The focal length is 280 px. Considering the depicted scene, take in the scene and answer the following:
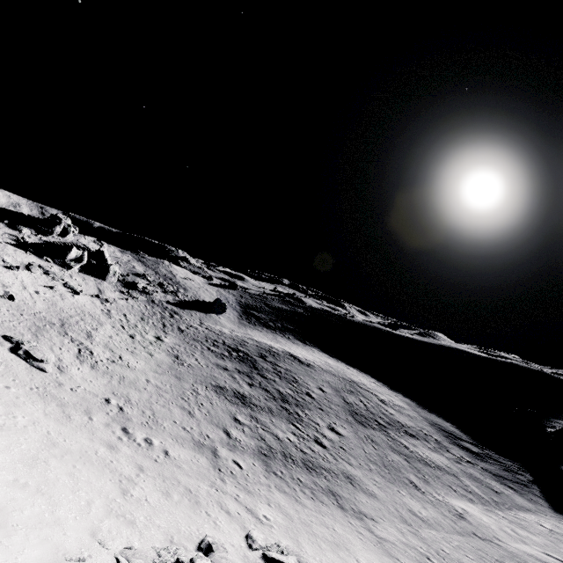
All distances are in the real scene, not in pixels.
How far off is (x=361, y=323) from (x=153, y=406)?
228 ft

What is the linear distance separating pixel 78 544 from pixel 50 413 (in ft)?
24.7

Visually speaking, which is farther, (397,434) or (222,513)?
(397,434)

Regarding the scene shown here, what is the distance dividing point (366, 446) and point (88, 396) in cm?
1963

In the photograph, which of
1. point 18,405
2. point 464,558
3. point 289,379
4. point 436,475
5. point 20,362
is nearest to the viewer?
point 18,405

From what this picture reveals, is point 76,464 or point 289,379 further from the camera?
point 289,379

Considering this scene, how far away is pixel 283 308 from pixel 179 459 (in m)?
63.2

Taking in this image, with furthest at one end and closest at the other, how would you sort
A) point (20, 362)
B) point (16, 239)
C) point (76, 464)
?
point (16, 239)
point (20, 362)
point (76, 464)

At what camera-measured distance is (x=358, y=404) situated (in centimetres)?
3027

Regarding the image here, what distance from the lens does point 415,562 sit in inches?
458

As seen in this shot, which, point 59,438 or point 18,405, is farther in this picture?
point 18,405

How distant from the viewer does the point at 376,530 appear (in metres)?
13.2

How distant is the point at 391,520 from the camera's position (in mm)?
14703

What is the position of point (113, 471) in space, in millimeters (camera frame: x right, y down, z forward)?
(-5933, 6707, 9914)

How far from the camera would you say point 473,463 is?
84.2ft

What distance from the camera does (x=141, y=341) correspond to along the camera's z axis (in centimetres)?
2708

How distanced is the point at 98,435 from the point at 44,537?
22.2ft

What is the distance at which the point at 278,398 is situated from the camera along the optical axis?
25297 mm

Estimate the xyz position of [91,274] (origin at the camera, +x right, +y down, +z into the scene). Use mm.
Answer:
(-25540, -885, 37750)

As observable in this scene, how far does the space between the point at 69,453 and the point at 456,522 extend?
20451 mm

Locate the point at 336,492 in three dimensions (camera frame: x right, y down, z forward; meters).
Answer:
(3.02, 11.56, 15.45)

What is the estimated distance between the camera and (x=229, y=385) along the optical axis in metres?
24.7

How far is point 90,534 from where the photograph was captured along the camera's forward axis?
6.79 meters
